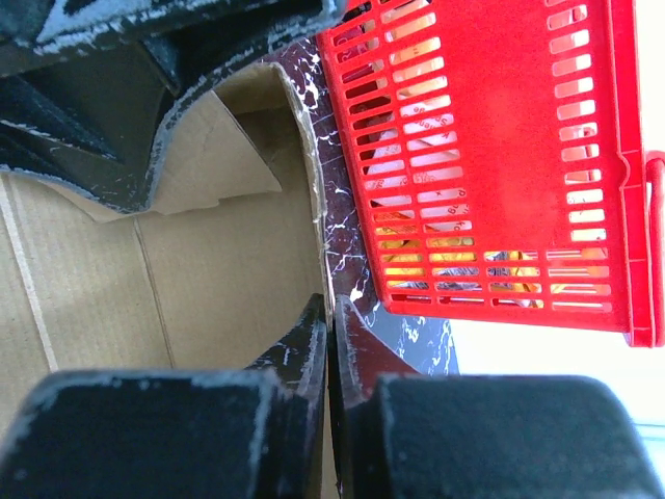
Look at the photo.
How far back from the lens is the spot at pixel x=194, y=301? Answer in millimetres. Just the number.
209

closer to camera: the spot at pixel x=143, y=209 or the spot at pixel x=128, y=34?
spot at pixel x=128, y=34

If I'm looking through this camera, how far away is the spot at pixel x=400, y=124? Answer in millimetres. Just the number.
355

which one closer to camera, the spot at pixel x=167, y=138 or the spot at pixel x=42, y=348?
spot at pixel x=167, y=138

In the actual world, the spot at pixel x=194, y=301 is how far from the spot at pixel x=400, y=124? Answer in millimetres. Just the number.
239

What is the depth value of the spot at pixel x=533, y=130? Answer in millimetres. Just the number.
307

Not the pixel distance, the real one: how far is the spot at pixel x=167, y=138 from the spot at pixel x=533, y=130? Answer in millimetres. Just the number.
287

